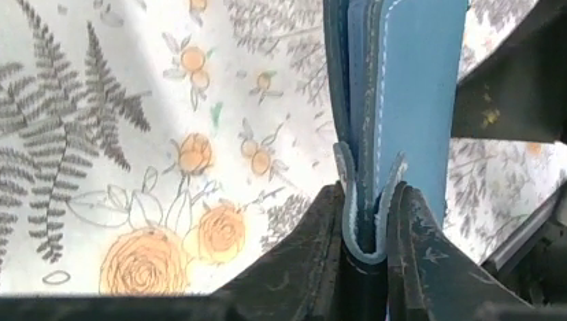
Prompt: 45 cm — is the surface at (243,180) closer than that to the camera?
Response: Yep

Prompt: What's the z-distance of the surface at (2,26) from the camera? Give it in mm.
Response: 229

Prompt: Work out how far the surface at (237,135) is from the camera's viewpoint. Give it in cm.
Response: 29.7

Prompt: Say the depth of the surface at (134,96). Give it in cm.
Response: 26.2

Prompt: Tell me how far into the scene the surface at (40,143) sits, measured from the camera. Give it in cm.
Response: 23.5

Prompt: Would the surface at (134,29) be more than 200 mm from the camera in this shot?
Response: Yep

